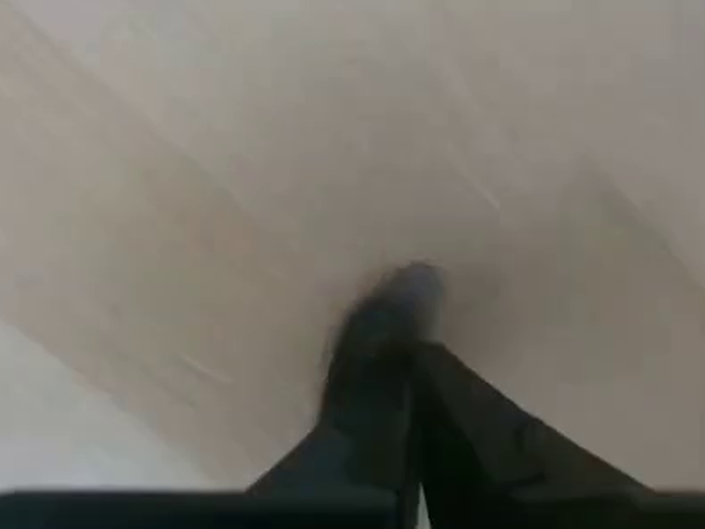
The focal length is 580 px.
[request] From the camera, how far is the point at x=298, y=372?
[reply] About 0.109 m
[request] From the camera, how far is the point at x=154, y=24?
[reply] About 0.093 m
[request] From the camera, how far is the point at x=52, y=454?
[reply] About 0.117 m
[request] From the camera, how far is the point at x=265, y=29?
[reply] About 0.093 m
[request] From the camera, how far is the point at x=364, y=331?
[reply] About 0.106 m
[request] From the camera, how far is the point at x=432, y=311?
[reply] About 0.105 m
